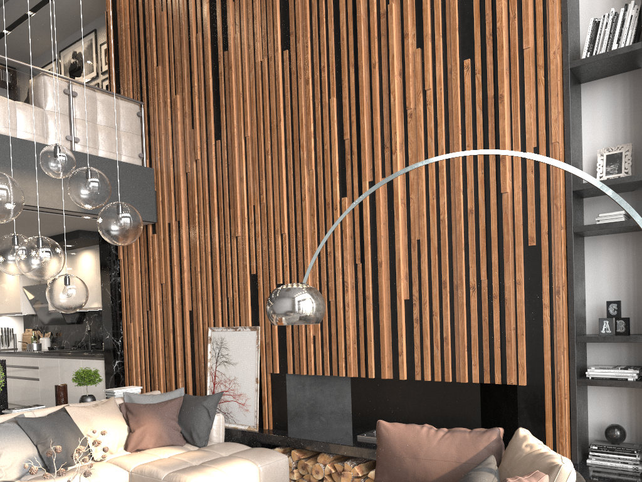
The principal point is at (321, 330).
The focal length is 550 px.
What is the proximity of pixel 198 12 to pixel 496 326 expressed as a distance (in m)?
4.43

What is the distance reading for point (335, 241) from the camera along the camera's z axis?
469cm

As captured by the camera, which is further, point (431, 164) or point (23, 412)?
point (23, 412)

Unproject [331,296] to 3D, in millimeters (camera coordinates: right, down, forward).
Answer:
(95, -293, 4744)

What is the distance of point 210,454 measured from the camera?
184 inches

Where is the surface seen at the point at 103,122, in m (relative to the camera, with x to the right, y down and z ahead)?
(-2.28, -2.18, 5.76)

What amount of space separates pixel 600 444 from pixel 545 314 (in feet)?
3.22

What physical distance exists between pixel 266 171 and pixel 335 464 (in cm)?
276

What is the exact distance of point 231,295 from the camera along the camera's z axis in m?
5.51

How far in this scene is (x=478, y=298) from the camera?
398 centimetres

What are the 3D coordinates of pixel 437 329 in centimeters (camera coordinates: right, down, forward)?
(88, 0, 415)

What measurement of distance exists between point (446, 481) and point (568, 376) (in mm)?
1349

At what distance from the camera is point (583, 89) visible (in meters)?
3.94

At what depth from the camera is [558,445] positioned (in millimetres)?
3677

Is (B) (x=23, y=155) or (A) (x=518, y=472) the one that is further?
(B) (x=23, y=155)

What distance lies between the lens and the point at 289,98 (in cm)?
495

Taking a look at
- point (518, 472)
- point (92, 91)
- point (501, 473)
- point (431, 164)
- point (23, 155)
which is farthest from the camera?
point (92, 91)

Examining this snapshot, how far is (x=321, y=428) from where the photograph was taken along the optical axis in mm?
5207

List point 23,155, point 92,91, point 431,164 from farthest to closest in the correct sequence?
1. point 92,91
2. point 23,155
3. point 431,164

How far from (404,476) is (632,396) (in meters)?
1.88

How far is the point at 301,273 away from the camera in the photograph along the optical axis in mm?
4943

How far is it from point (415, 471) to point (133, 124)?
4.99 m

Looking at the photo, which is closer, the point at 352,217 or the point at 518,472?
the point at 518,472
